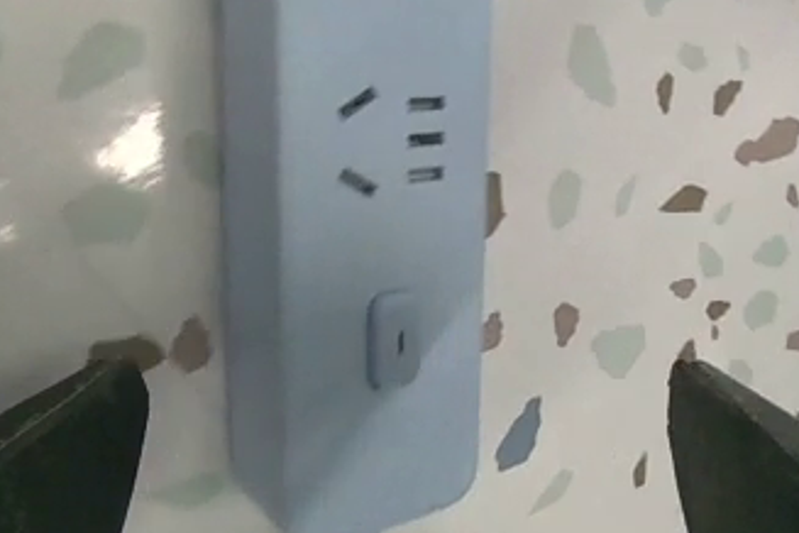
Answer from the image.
does the gripper need to shift right to line up with the blue strip at (343,116)
Write 1 for yes and 0 for no.
0
Approach-axis distance from fingertips to the blue strip at (343,116), please. Use a full sentence.
To be level with the blue strip at (343,116), the gripper must still advance 4.0 cm.
